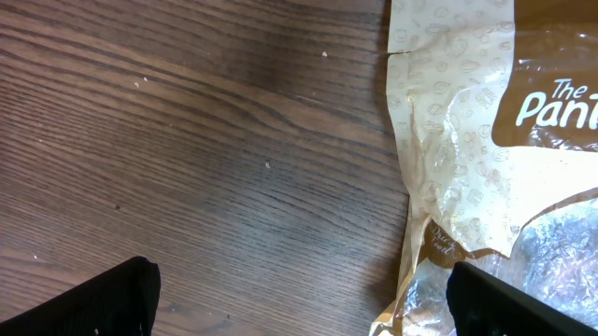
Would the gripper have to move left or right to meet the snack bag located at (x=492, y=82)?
right

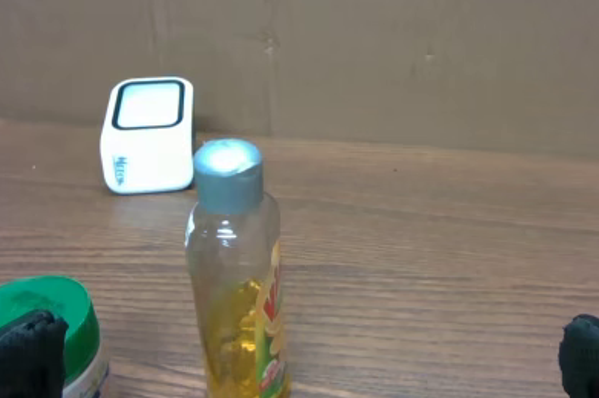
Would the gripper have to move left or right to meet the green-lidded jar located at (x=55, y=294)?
left

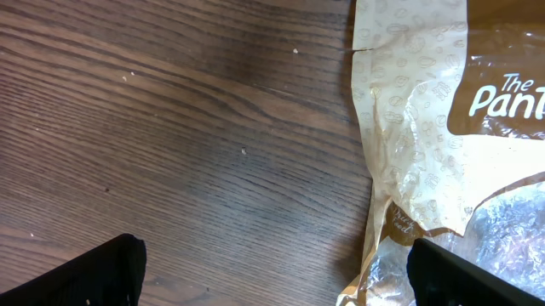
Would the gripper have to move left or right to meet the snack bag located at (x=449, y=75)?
right

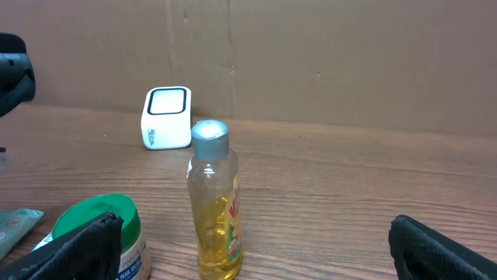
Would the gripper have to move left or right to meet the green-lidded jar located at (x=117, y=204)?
left

